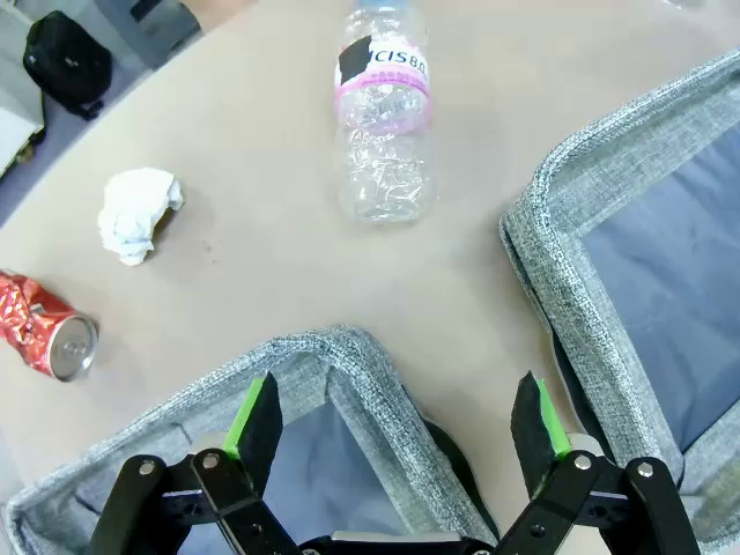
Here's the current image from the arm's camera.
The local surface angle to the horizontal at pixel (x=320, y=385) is 35 deg.
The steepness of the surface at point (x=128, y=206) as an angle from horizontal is 20 deg.
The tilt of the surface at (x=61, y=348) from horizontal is 84 deg.
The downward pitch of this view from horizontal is 79 deg.
